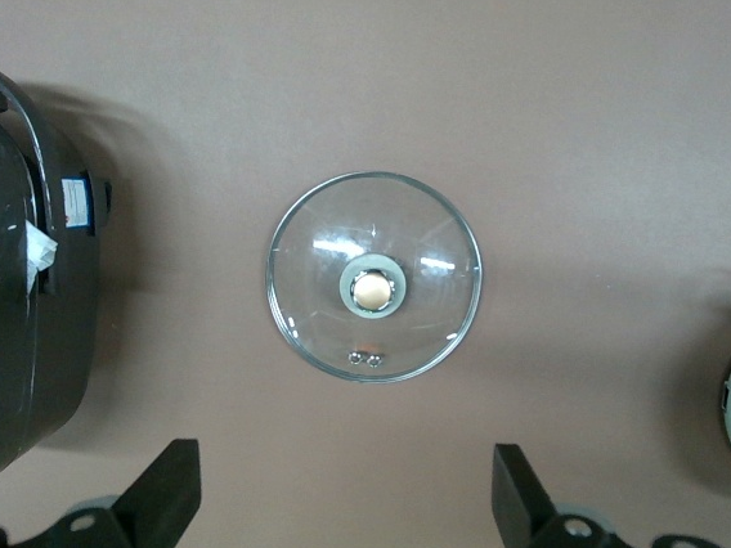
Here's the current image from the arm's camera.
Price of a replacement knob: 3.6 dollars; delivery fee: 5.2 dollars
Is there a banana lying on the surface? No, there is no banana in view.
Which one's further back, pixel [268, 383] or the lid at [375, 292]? Pixel [268, 383] sits farther back.
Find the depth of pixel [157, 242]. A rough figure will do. The depth is 0.57 m.
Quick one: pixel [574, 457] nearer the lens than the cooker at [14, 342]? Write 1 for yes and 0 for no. 0
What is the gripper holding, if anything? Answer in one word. Nothing
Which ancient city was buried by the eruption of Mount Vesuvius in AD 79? Pompeii was buried by the eruption of Mount Vesuvius in AD 79.
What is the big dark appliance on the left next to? It is next to a round glass lid, which lies to its right.
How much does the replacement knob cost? The replacement knob costs 3.6 dollars.
